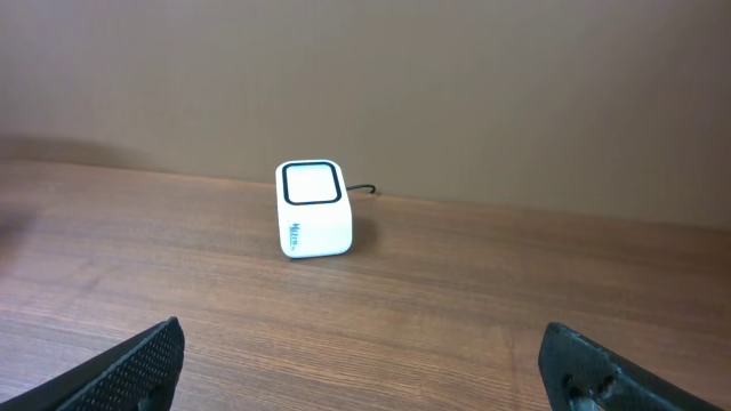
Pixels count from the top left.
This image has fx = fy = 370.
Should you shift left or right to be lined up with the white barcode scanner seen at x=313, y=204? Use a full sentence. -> For alignment with the white barcode scanner seen at x=313, y=204, the direction of travel is left.
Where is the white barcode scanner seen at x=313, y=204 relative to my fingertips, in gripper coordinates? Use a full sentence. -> In gripper coordinates, the offset from the fingertips to the white barcode scanner seen at x=313, y=204 is 6.3 centimetres to the left, 12.2 centimetres down and 35.0 centimetres forward.
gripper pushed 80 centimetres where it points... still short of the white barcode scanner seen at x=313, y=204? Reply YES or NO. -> NO
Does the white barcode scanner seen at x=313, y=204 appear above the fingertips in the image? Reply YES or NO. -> YES.
